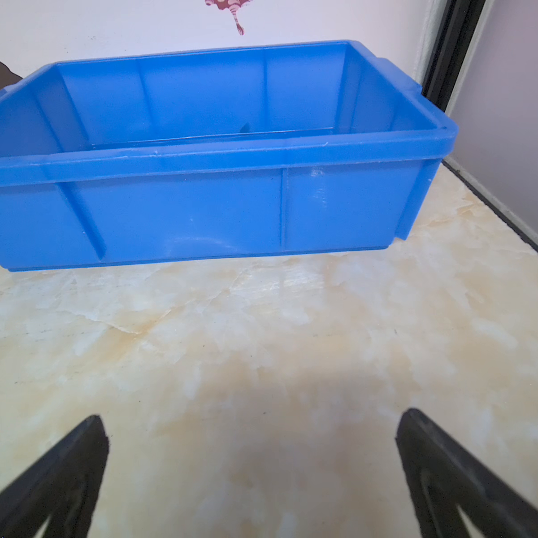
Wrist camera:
Ignoring sideways offset, the blue plastic bin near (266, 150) is ahead of the fingertips along the approach axis by thirteen centimetres.
The horizontal and vertical correction to target the blue plastic bin is one centimetre to the right and six centimetres up.
